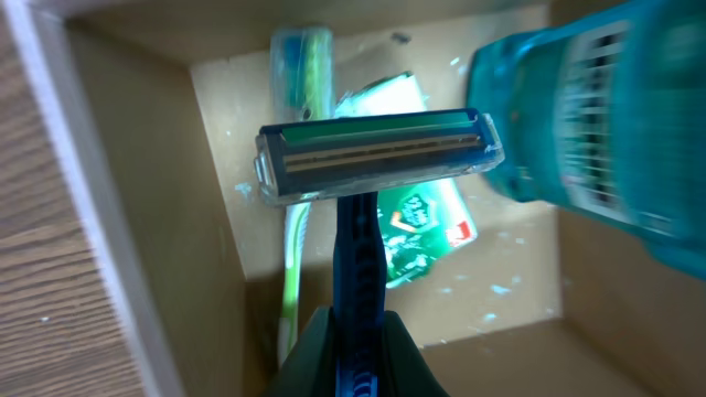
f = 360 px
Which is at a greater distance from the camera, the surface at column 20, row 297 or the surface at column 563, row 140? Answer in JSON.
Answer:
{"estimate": "surface at column 20, row 297"}
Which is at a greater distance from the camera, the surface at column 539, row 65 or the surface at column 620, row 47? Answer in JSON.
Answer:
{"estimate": "surface at column 539, row 65"}
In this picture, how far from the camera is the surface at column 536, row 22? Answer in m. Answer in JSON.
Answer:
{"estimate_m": 0.184}
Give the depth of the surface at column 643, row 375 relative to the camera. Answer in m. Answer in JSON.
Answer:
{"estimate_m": 0.165}
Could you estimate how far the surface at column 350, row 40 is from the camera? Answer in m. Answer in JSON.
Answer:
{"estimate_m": 0.176}
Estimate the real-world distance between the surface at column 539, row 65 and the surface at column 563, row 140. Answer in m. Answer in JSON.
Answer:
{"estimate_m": 0.031}
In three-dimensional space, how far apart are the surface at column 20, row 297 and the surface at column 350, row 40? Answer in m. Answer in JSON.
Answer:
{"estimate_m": 0.219}
